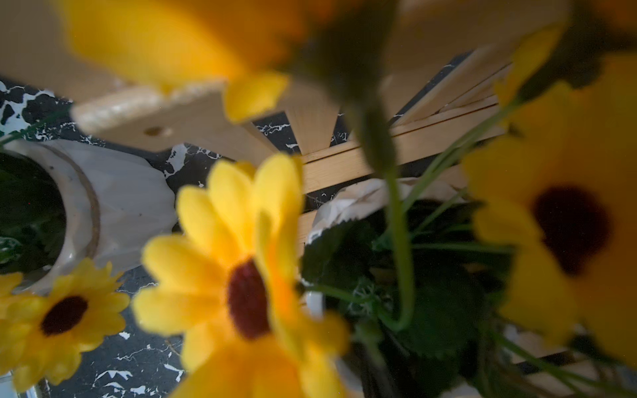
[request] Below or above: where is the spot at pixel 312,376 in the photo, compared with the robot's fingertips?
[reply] Below
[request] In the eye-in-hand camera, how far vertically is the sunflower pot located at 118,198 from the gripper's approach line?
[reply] Up 29 mm
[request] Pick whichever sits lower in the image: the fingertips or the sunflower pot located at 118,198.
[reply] The fingertips
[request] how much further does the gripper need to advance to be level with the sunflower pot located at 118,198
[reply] Around 59 mm
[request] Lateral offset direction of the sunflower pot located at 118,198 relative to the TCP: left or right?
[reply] Left
